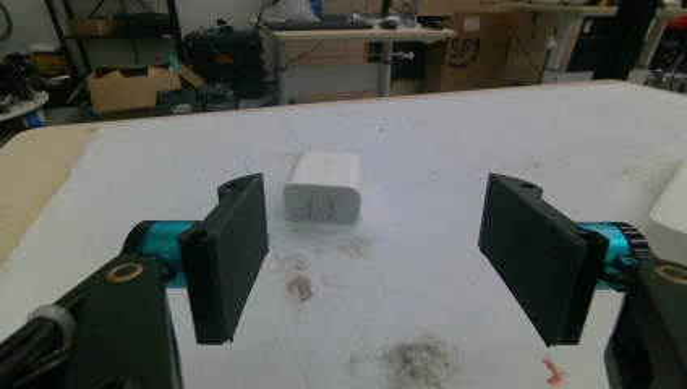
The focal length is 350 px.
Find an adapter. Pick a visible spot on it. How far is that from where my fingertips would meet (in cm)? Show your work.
Where the fingertips would meet: pixel (375, 214), depth: about 11.2 cm
Adapter: pixel (321, 190), depth: about 21.0 cm
Forward = object depth - fingertip depth = 21.0 - 11.2 = 9.8 cm
Right of the fingertips: about -2.3 cm
Down from the fingertips: about -0.8 cm
Straight-line distance = sqrt(forward^2 + right^2 + down^2) = sqrt(9.8^2 + (-2.3)^2 + (-0.8)^2) = 10.1 cm
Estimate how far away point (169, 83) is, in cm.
203.0
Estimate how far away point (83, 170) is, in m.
0.27
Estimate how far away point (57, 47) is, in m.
2.47
